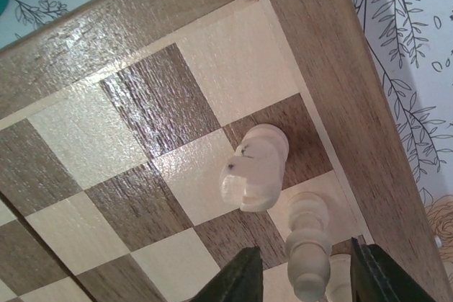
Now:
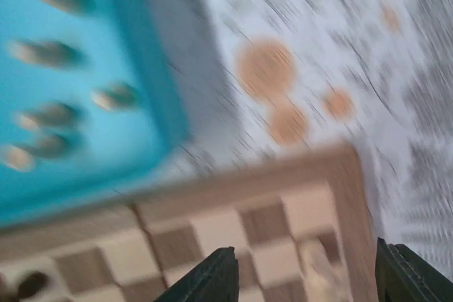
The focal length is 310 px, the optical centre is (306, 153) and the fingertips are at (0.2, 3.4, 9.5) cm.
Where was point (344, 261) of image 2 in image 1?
[335, 160]
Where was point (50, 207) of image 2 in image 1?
out of view
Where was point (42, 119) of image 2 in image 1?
out of view
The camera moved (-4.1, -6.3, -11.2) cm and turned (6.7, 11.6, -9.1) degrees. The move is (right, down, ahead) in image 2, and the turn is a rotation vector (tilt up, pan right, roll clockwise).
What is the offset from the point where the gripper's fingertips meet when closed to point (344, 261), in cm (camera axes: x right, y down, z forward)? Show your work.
Match in image 1: (335, 160)
Lens distortion: small
Without the rotation = (335, 160) rotated by (-6.7, -11.6, 9.1) degrees = (268, 196)
Parallax in x = 268 - 344 = -76 px
Pixels from centre = 268 - 306 = -38 px
Depth = (focal length × move right - pixels from centre × move ahead) / parallax = (310 × (-4.1) - (-38) × (-11.2)) / (-76) = (-1271 - 425.6) / (-76) = -1696.6 / (-76) = 22.3 cm
Right of the camera = (x - centre x) × depth / focal length = (344 - 306) × 22.3 / 310 = 2.7 cm
Down from the camera = (y - centre y) × depth / focal length = (261 - 153) × 22.3 / 310 = 7.8 cm
From the fingertips = (right, down, depth) - fingertips = (2.7, 7.8, 22.3) - (0.2, 3.4, 9.5) = (2.5, 4.4, 12.8) cm
Would the fingertips close on that exact spot? no
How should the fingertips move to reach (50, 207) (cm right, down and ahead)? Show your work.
Match in image 1: out of view, so can't triangulate
Depth ≈ 19.8 cm
Right of the camera ≈ -16.6 cm
Down from the camera ≈ 3.5 cm
From the fingertips = (right, down, depth) - fingertips = (-16.6, 3.5, 19.8) - (0.2, 3.4, 9.5) = (-16.8, 0.1, 10.3) cm
Would the fingertips close on that exact spot? no
